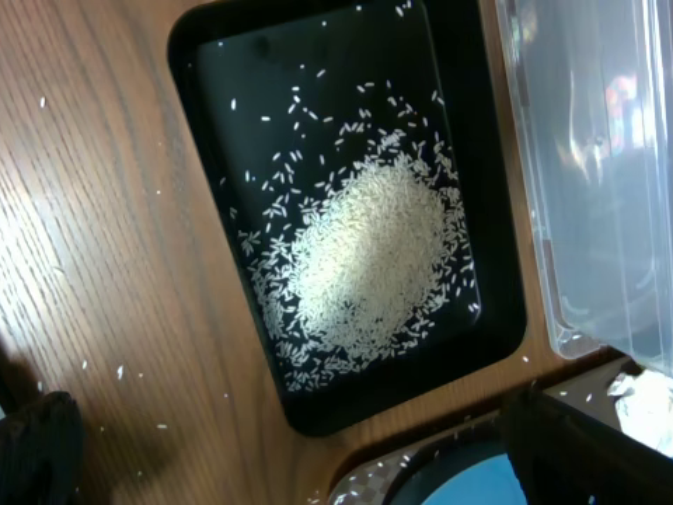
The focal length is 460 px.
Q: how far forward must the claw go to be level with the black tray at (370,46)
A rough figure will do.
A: 256 mm
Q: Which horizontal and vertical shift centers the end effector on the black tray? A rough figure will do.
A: Right by 54 mm and up by 63 mm
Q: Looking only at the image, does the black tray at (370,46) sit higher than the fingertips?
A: Yes
